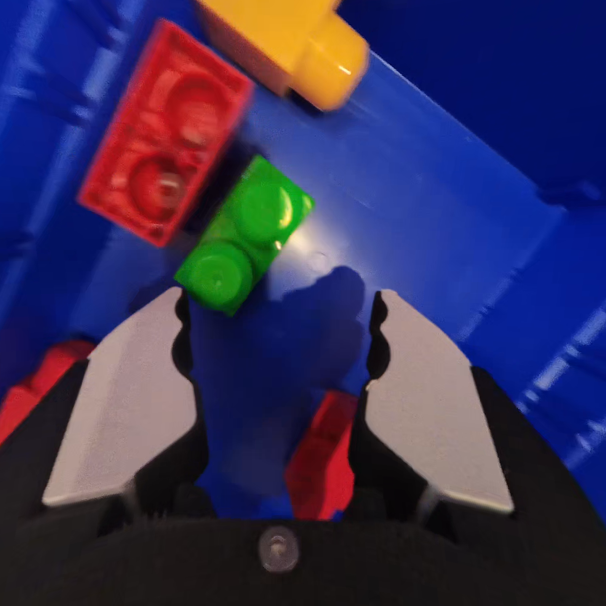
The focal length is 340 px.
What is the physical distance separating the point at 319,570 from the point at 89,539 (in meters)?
0.036

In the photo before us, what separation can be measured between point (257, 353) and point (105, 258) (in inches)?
3.42

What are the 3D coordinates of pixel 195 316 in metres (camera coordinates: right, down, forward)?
(-0.056, 0.008, 0.169)

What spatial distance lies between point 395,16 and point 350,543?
161mm

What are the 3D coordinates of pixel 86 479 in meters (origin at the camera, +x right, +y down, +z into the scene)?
(-0.039, 0.032, 0.058)

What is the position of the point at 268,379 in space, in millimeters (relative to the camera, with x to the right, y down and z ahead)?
(-21, 43, 184)

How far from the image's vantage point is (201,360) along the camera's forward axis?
6.90 inches

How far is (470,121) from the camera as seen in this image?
0.158 m

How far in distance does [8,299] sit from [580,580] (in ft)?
0.522

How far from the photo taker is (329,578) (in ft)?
0.148

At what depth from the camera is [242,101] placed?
0.115 m

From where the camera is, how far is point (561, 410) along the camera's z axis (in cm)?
13.6

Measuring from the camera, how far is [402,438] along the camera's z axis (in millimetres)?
70

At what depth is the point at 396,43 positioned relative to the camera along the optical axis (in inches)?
5.50

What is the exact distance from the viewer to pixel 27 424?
0.217 feet

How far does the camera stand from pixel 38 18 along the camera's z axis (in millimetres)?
72

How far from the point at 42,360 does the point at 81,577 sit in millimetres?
149

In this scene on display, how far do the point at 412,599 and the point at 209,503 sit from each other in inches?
1.30
